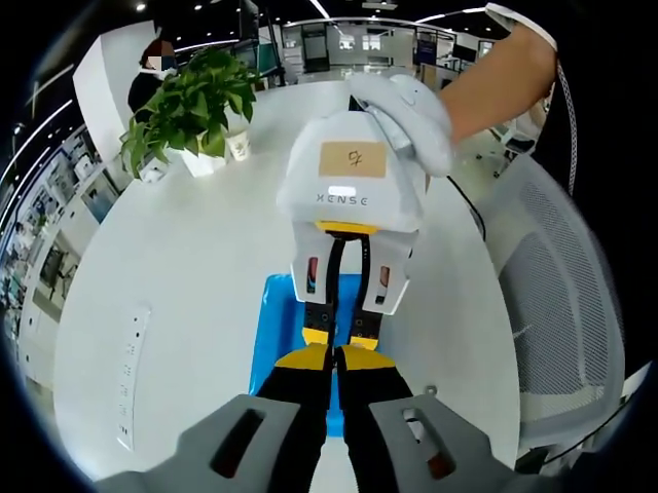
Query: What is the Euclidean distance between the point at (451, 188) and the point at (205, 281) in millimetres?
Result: 496
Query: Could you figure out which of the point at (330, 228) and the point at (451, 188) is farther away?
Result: point at (451, 188)
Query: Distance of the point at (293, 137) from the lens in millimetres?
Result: 581
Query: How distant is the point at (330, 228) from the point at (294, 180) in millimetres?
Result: 25
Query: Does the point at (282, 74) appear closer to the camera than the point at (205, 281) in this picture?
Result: Nope.
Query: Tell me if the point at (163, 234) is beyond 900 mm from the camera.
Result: Nope.
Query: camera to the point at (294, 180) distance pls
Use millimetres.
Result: 83
